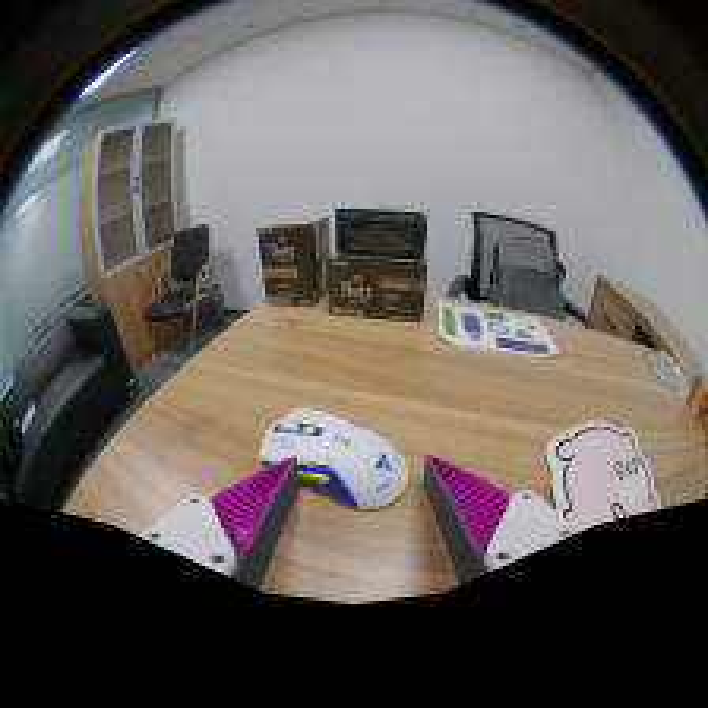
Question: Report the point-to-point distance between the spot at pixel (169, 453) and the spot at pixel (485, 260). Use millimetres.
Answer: Around 1193 millimeters, point to point.

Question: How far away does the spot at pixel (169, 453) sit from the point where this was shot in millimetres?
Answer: 239 millimeters, roughly.

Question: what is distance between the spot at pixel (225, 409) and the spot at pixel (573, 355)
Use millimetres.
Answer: Best guess: 560 millimeters.

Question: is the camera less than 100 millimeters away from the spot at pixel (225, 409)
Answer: No.

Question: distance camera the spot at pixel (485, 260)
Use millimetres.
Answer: Roughly 1021 millimeters.

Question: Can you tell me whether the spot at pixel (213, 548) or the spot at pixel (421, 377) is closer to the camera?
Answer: The closer one is the spot at pixel (213, 548).

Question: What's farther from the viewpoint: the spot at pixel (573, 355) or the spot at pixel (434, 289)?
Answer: The spot at pixel (434, 289) sits farther back.

